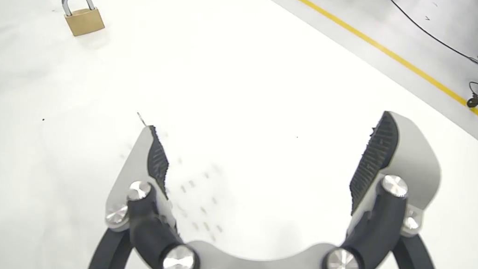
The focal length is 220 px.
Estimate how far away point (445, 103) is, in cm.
165.8
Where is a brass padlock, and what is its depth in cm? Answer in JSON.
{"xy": [84, 21], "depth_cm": 31.0}
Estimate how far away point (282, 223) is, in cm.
22.6
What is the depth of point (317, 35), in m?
0.44
